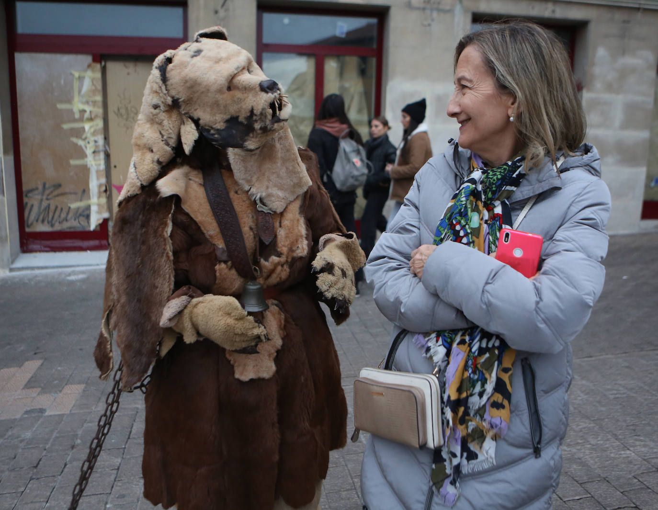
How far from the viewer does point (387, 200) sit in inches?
281

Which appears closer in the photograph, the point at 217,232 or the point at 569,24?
the point at 217,232

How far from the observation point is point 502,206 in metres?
1.67

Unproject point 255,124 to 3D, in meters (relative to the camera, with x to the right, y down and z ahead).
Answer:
(-0.24, -0.42, 1.92)

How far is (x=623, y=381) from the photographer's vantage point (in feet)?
14.0

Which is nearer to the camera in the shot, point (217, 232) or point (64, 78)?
point (217, 232)

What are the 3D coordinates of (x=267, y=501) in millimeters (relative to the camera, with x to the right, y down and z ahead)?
(-216, 870, 2088)

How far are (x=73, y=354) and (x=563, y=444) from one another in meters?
3.81

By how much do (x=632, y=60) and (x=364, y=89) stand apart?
13.5 ft

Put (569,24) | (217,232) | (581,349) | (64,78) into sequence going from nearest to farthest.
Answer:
1. (217,232)
2. (581,349)
3. (64,78)
4. (569,24)

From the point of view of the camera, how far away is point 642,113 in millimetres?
9102

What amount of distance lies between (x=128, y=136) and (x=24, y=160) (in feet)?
4.32

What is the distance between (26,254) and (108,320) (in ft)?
21.4

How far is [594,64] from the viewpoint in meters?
8.73

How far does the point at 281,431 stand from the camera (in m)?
2.14

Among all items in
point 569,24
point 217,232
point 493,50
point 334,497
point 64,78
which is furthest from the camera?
point 569,24

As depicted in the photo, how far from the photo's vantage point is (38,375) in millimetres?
4523

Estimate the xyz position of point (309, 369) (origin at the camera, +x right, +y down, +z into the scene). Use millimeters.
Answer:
(-74, 428, 2201)

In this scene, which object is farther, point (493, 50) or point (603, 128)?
point (603, 128)

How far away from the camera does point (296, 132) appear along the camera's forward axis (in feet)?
27.7

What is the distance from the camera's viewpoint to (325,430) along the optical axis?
7.57 ft

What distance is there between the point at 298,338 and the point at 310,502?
0.62 m

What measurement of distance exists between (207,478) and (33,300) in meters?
5.17
